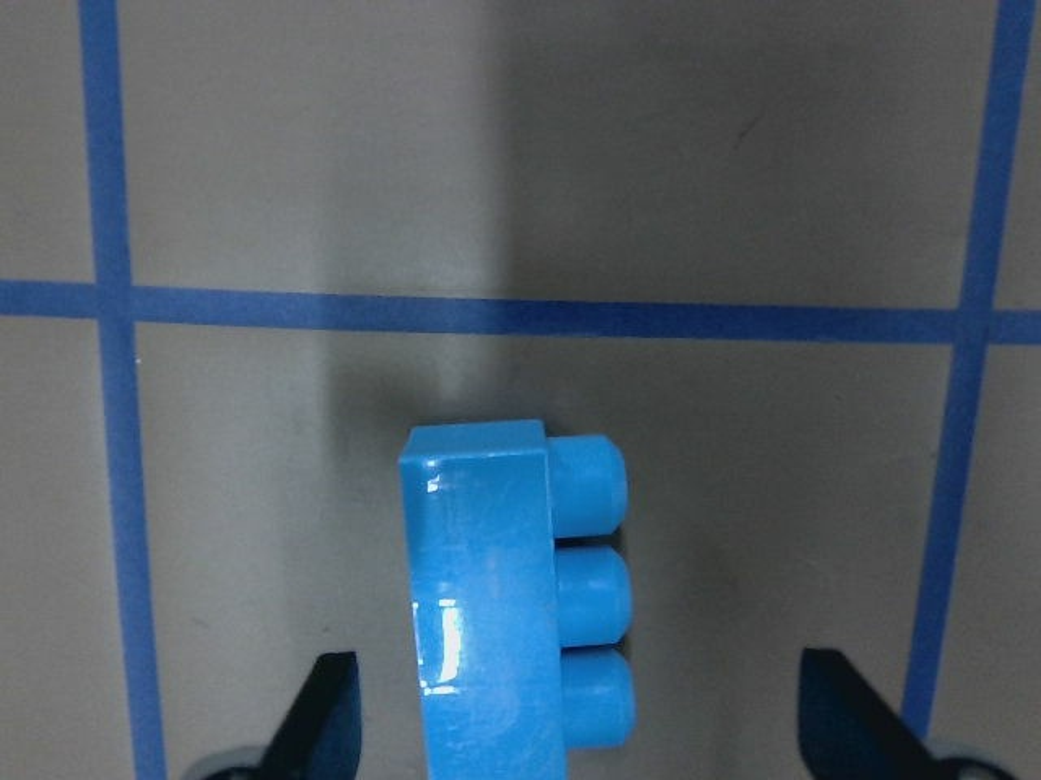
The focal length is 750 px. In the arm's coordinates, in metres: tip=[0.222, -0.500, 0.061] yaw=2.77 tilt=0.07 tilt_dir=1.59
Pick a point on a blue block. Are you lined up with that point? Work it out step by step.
Blue block: at (511, 608)
Spot straight below the gripper: (569, 588)
Error right in the picture ≈ -0.015 m
Error up in the picture ≈ -0.003 m
Picture right, in the arm's axes = (cos(yaw), sin(yaw)) = (cos(2.77), sin(2.77)) = (-0.932, 0.363)
Picture up, in the arm's axes = (-sin(yaw), cos(yaw)) = (-0.363, -0.932)
Move = error right × picture right + error up × picture up = -0.015 × (-0.932, 0.363) + (-0.003) × (-0.363, -0.932) = (0.015, -0.003) m
Target = tip + move = (0.222, -0.500) + (0.015, -0.003) = (0.237, -0.503) m
Length of the move = √(0.015² + (-0.003)²) = 0.015 m
Lined up (within 0.02 m)? 0.015 < 0.02, so yes
